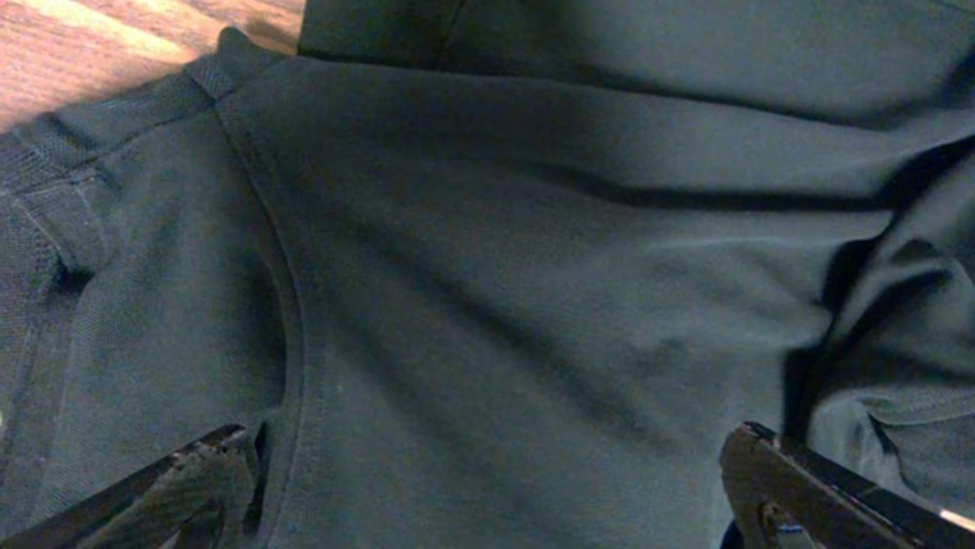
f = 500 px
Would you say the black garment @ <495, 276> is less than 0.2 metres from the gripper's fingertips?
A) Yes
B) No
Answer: A)
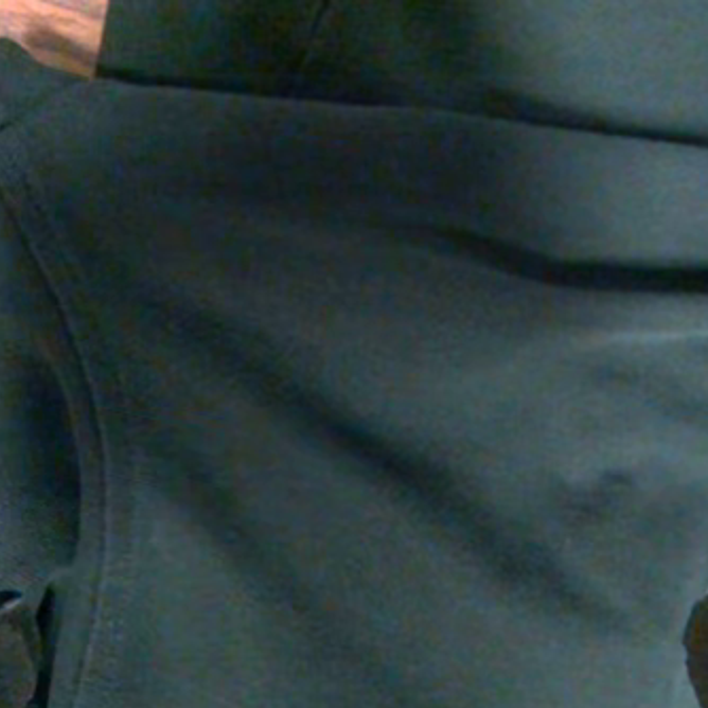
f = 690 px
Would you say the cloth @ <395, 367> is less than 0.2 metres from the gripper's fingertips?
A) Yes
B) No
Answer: A)
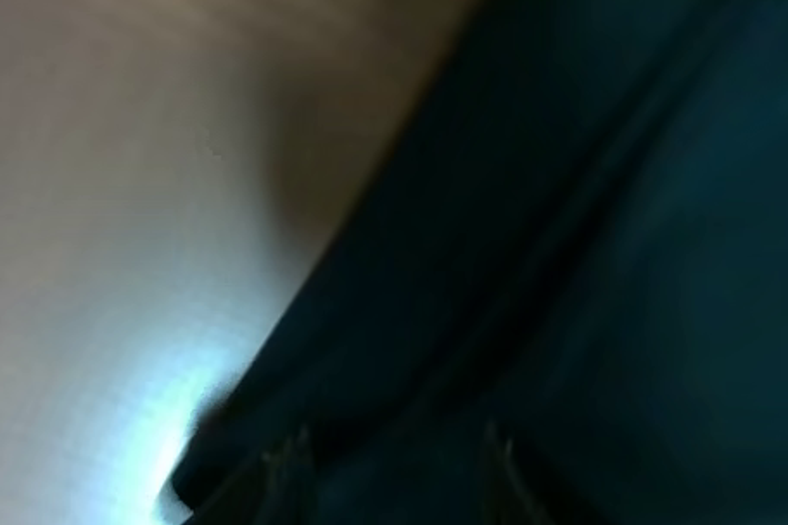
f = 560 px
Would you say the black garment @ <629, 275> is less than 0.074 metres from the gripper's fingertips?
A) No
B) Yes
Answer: A)
